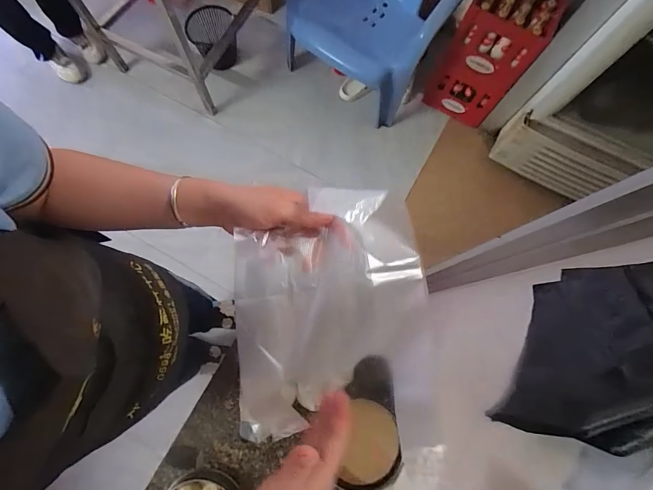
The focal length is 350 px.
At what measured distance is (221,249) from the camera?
4.261ft

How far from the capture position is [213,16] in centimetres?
145.6

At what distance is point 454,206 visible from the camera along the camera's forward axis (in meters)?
1.584

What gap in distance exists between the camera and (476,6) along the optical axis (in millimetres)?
1136

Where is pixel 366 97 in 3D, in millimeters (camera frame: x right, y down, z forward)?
(174, -654, 1528)

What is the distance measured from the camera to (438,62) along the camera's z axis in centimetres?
134.4

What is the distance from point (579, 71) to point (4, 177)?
1.308 meters

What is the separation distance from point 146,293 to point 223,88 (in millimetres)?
1269

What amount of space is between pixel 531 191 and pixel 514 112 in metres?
0.320

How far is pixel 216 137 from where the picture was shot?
1.598 m

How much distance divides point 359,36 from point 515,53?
0.567 m

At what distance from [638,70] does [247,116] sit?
1.387 metres

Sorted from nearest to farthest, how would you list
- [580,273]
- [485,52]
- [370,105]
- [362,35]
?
[580,273], [485,52], [362,35], [370,105]

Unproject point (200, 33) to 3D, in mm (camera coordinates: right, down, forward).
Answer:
(-546, -918, 1476)

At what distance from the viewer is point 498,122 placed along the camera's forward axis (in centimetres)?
143.8

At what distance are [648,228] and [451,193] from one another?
1.217 metres

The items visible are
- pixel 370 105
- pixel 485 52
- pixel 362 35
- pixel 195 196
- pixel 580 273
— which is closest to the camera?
pixel 195 196

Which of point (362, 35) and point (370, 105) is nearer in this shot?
point (362, 35)

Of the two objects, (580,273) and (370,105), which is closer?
(580,273)

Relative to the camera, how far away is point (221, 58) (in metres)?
1.543

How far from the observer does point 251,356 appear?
33.8 centimetres

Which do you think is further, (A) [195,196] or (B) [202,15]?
(B) [202,15]

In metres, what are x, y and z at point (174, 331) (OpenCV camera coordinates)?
(-0.281, 0.158, 0.636)
